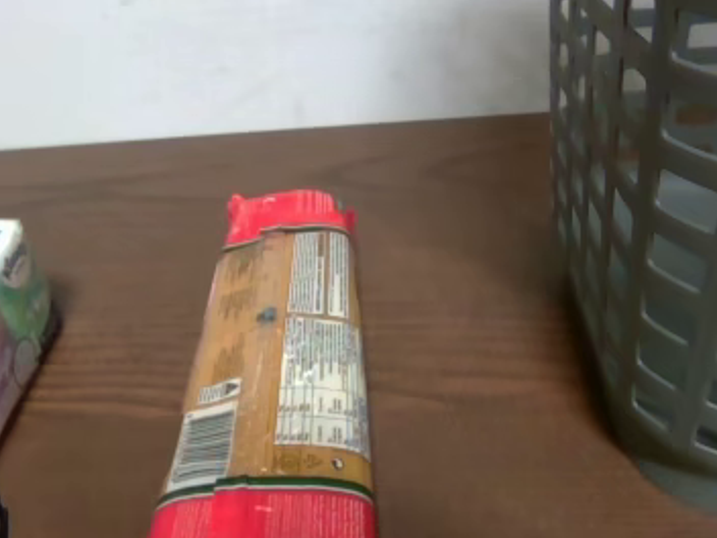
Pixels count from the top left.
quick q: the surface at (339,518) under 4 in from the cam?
no
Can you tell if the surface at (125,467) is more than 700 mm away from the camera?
no
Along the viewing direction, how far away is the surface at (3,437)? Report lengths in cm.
32.4 cm
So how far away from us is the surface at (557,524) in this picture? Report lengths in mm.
274 mm
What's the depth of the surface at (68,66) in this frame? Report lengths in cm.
59.0 cm
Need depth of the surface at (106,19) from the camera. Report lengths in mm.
567 mm
